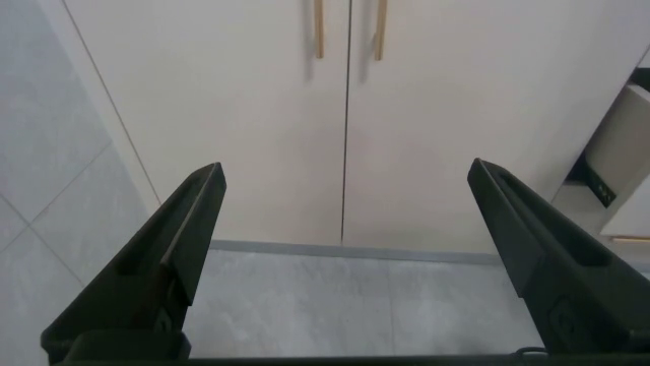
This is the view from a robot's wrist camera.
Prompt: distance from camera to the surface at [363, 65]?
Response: Approximately 47.6 cm

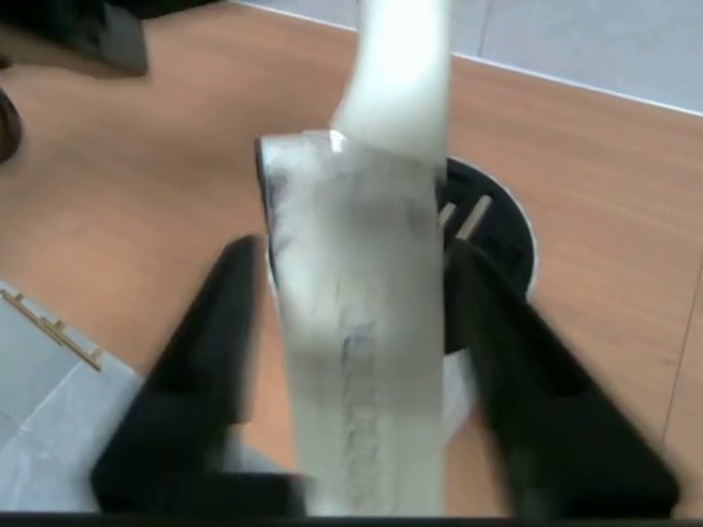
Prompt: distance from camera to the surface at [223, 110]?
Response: Approximately 69.6 cm

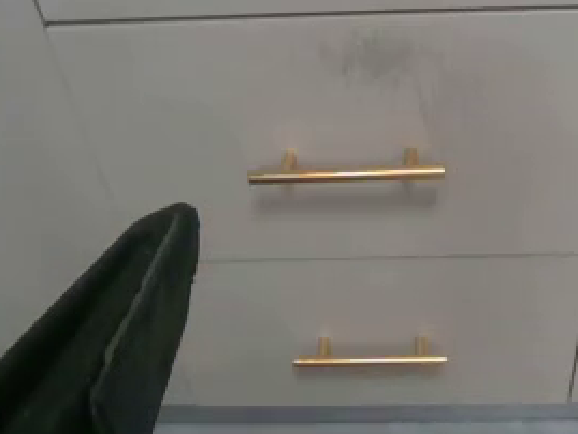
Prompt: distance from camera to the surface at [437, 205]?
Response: Approximately 56.5 cm

